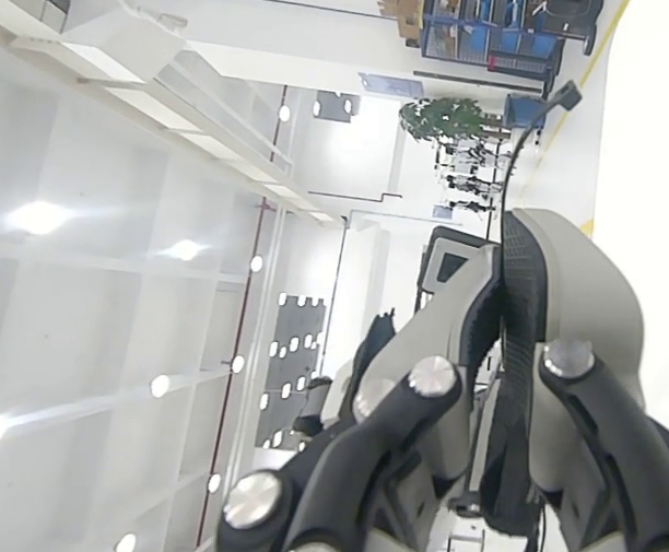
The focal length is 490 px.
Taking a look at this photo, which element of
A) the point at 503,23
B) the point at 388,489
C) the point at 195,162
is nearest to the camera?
the point at 388,489

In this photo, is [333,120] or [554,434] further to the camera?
[333,120]

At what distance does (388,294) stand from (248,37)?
396.5 centimetres

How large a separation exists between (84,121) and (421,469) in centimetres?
663.5

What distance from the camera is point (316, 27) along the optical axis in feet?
16.47

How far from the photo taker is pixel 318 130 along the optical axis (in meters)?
7.75

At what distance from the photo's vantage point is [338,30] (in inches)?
195.44

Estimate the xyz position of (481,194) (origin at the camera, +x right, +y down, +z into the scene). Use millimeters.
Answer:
(2078, -1167, 6680)

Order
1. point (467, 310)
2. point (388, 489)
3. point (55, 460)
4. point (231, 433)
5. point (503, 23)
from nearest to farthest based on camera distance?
point (388, 489)
point (467, 310)
point (503, 23)
point (55, 460)
point (231, 433)

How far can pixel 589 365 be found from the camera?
0.249 ft

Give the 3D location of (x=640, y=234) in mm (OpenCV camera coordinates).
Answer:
(325, -43, 456)

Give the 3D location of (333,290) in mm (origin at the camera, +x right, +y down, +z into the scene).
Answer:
(78, 205, 7949)

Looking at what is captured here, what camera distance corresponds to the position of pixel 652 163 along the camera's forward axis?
441 millimetres

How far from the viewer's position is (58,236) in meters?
5.95

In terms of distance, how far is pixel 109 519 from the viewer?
6536mm

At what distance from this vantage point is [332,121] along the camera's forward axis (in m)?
7.63

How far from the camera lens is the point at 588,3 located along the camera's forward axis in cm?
323.7

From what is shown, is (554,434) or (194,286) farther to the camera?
(194,286)

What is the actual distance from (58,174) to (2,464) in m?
2.69

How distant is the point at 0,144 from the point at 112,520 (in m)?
4.00

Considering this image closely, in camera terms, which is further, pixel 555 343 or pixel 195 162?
pixel 195 162

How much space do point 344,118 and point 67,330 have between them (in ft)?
13.72

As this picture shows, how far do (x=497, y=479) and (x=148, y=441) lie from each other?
23.735 feet
